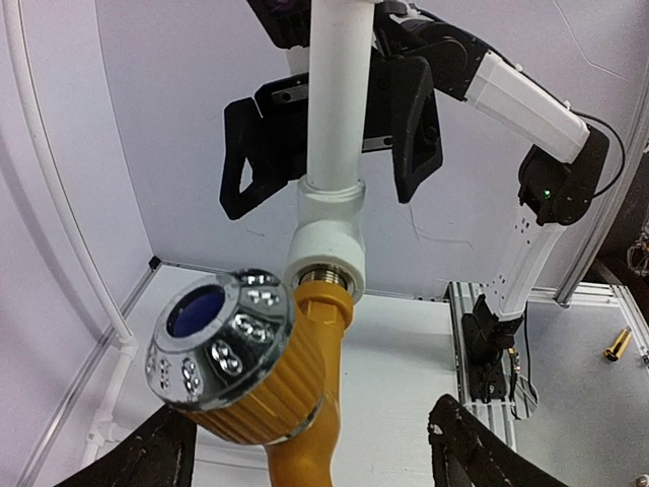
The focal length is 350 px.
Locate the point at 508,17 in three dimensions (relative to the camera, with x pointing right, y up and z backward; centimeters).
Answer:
(29.7, 33.8, -40.1)

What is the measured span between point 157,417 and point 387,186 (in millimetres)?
604

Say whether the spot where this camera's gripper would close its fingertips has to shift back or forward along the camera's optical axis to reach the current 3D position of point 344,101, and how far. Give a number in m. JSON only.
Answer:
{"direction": "forward", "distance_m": 0.030}

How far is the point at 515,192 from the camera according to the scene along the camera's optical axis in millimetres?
592

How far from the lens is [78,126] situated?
1.737ft

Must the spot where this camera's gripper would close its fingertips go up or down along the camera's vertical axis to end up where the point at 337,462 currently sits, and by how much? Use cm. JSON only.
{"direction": "down", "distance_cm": 29.9}

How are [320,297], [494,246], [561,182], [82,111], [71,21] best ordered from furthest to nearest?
[494,246] > [82,111] > [71,21] > [561,182] > [320,297]

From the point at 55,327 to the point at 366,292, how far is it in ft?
2.185

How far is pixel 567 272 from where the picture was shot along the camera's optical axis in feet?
2.192

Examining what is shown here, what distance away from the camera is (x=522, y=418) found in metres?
0.484

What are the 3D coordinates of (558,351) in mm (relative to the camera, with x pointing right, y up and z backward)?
(521, -245, -589)

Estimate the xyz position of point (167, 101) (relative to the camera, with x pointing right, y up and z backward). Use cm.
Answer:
(-28.7, 26.2, -59.3)

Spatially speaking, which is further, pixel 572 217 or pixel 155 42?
pixel 155 42

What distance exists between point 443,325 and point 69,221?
71.2cm

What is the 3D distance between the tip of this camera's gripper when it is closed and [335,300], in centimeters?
5.0

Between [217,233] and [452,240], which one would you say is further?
[217,233]

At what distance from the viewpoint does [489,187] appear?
597 mm

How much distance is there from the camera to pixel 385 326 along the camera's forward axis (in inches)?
26.95

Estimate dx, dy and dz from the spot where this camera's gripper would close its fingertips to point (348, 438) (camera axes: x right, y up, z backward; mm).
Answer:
(52, -274, -400)

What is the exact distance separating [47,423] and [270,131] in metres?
0.690

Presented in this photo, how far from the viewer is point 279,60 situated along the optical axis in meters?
0.522

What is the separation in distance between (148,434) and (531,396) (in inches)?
26.81

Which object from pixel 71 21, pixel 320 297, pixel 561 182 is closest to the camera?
pixel 320 297

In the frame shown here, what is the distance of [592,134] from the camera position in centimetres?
29.4

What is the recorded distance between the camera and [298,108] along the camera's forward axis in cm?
20.4

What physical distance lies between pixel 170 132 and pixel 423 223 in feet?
1.773

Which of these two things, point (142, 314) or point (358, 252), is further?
point (142, 314)
